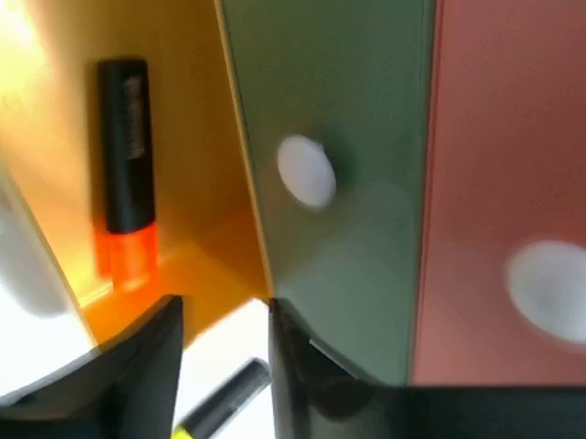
> Planning a pinch grasp: is the orange-capped highlighter narrower than the 10mm finger gap?
A. No B. Yes
A
> how long the orange-capped highlighter in real life
A. 104mm B. 367mm C. 195mm
A
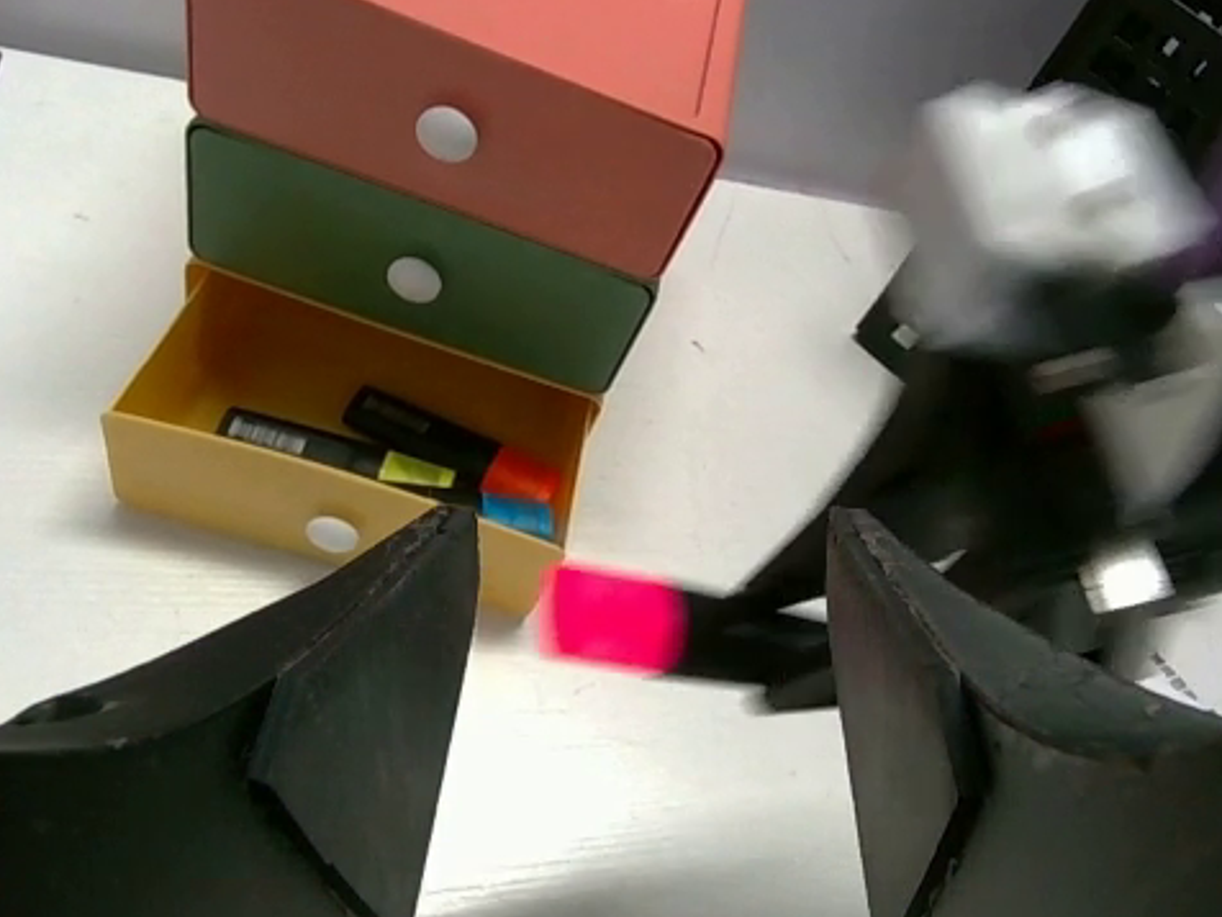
> Planning a pinch grasp: is the pink cap @ 604,617 narrower than the 38mm finger gap?
A. No B. Yes
B
> how long the pink cap @ 604,617 in real life
A. 38mm B. 75mm
A
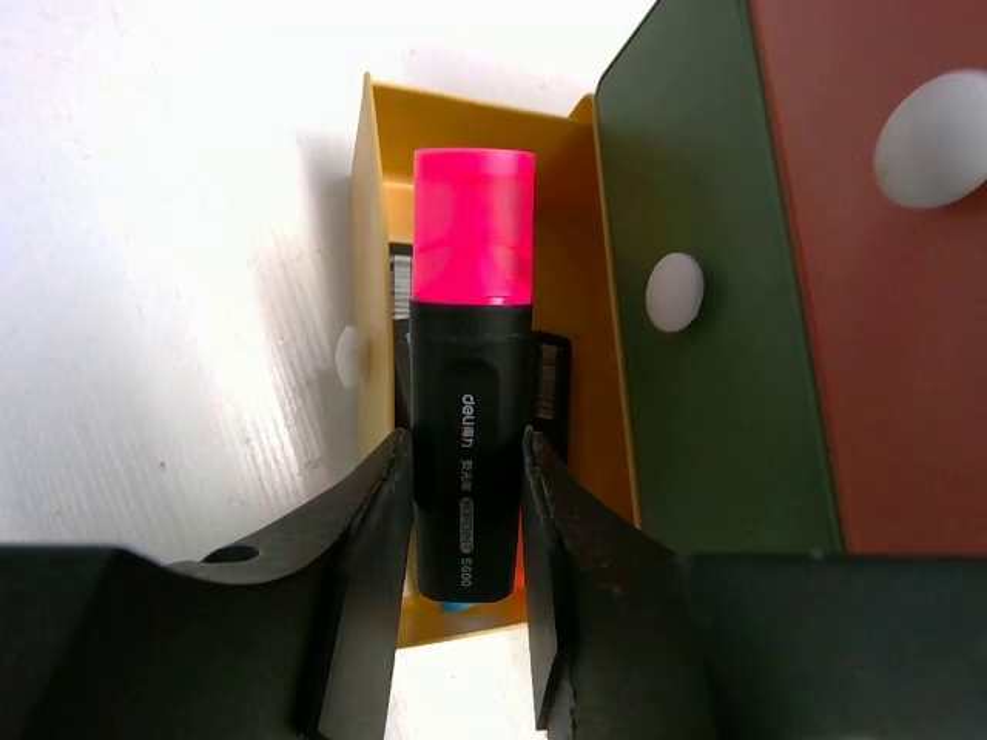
> how long the highlighter in real life
A. 100mm B. 64mm
A
